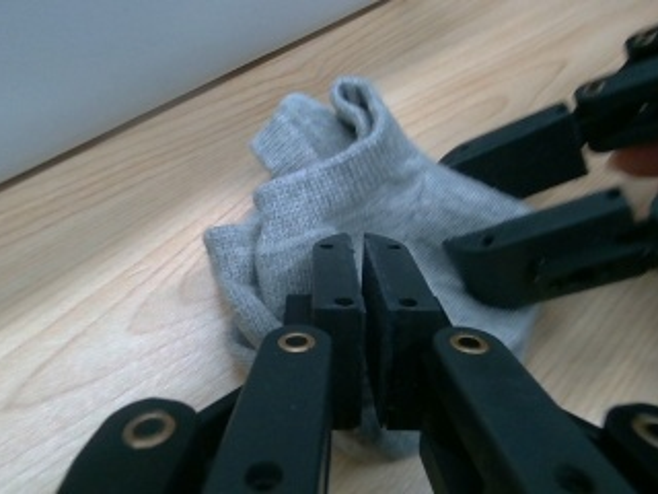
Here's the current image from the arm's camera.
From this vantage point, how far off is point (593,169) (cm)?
17.1cm

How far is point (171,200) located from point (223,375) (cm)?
6.2cm

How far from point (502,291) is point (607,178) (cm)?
10.1cm

